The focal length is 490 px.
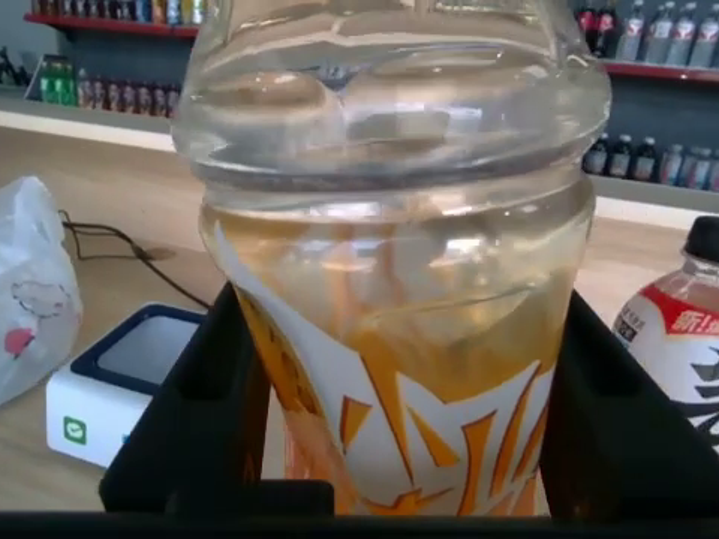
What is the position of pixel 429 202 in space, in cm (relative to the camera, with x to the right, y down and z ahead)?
(1.0, -0.9, 7.0)

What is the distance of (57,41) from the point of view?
2.390m

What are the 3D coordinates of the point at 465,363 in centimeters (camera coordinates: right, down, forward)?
(1.6, 1.5, 7.7)

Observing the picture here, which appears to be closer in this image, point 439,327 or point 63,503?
point 439,327

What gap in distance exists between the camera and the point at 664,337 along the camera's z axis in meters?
0.213

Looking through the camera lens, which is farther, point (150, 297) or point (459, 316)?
point (150, 297)

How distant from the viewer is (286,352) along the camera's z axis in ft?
0.271

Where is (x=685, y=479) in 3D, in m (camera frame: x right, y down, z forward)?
(0.044, 0.028, 0.066)

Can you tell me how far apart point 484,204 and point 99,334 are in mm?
484

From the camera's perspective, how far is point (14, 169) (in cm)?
75.1

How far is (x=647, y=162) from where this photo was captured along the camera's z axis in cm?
179.7

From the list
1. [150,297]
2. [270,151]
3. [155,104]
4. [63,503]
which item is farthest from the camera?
[155,104]

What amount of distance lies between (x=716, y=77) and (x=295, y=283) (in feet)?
6.743

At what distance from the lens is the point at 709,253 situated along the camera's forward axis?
211mm

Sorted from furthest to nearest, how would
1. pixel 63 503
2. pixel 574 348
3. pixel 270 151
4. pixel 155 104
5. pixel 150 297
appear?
1. pixel 155 104
2. pixel 150 297
3. pixel 63 503
4. pixel 574 348
5. pixel 270 151

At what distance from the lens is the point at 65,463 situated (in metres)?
0.317

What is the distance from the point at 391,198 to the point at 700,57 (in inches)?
81.36

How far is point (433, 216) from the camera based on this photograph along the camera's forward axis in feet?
0.231

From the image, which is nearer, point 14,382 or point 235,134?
point 235,134

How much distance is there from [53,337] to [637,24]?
1983 mm

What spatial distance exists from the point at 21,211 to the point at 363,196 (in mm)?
590

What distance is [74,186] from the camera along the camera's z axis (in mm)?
729

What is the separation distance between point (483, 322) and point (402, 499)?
0.122ft
